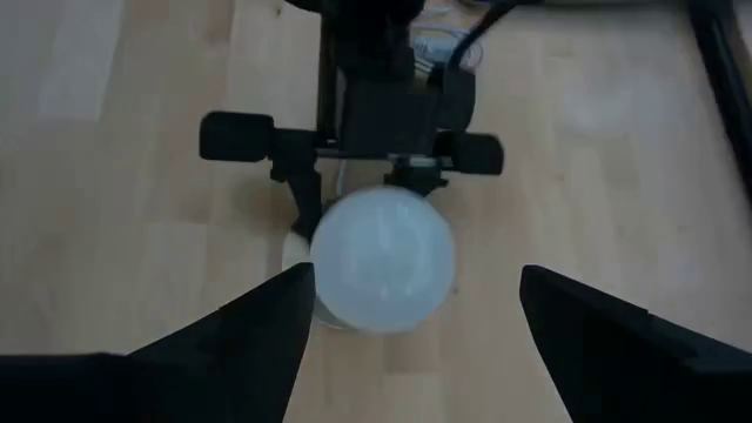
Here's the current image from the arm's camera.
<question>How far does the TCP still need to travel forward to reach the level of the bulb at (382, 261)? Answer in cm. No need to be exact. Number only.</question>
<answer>4</answer>
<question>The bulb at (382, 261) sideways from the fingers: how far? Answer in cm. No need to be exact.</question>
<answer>left 1</answer>
